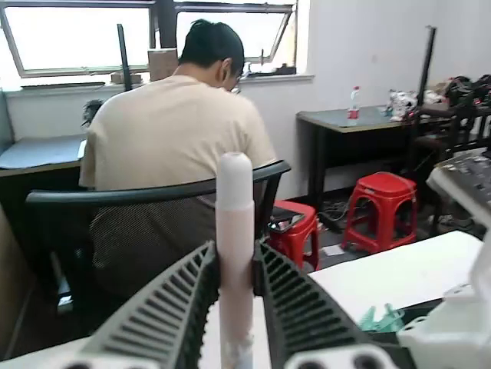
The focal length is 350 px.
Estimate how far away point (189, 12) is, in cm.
203.8
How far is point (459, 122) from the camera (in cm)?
202.8
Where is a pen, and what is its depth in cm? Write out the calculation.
Location: (234, 192)
Opposite edges: (219, 260), (251, 260)
Size in the image = 251 − 219 = 32 px
Real size ≈ 1.1 cm
Depth = focal length × real size / size in the image = 350 × 1.1 / 32 = 12.0 cm
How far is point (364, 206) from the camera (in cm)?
228.4
